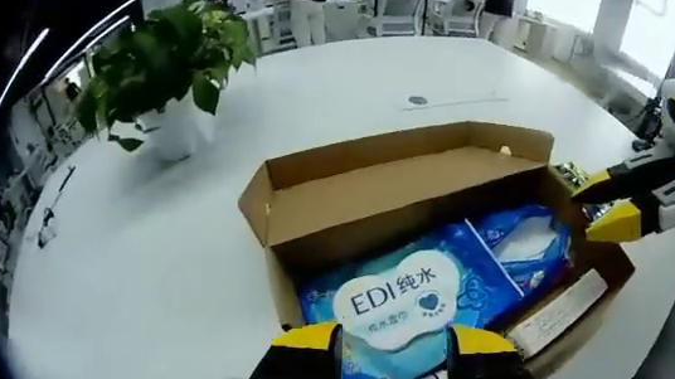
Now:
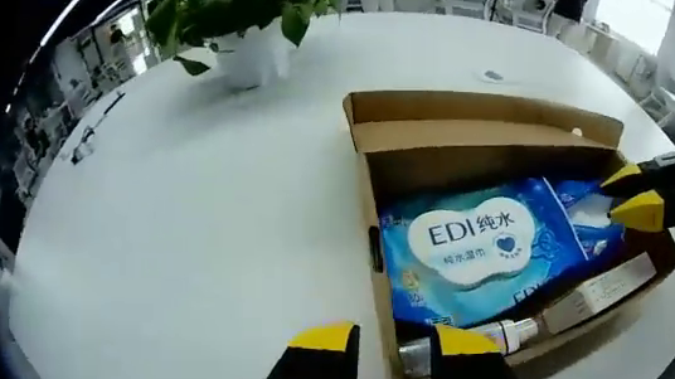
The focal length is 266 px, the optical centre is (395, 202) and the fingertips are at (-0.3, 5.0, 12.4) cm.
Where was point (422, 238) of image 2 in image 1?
[346, 308]
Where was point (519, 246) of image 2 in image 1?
[443, 302]
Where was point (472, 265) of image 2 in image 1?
[396, 329]
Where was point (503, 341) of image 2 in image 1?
out of view
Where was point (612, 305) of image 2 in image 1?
[552, 341]
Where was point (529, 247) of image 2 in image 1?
[454, 300]
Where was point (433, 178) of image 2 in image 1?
[352, 243]
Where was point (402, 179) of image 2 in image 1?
[319, 252]
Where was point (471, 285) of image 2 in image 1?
[398, 347]
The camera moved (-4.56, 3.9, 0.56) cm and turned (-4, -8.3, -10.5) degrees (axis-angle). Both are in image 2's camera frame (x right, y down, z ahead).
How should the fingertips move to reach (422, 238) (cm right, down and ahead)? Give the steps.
Same point in image 1: (346, 308)
Lens distortion: too large to triangulate
Depth by eye ≈ 20.8 cm
Right of the camera = (x - centre x) · depth / focal length = (422 - 395) · 20.8 / 266 = 2.1 cm
Down from the camera = (y - centre y) · depth / focal length = (238 - 202) · 20.8 / 266 = 2.8 cm
From the fingertips = (right, down, depth) - fingertips = (2.1, 2.8, 20.8) - (-0.3, 5.0, 12.4) = (2.4, -2.2, 8.4) cm
Would closing now pinch that exact spot? no
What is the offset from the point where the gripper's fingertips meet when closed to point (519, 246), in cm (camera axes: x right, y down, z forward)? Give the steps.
Same point in image 1: (443, 302)
Lens distortion: too large to triangulate
Depth by eye ≈ 19.6 cm
Right of the camera ≈ 10.0 cm
Down from the camera ≈ 3.6 cm
From the fingertips = (right, down, depth) - fingertips = (10.0, 3.6, 19.6) - (-0.3, 5.0, 12.4) = (10.3, -1.4, 7.2) cm
Would closing now pinch that exact spot? no
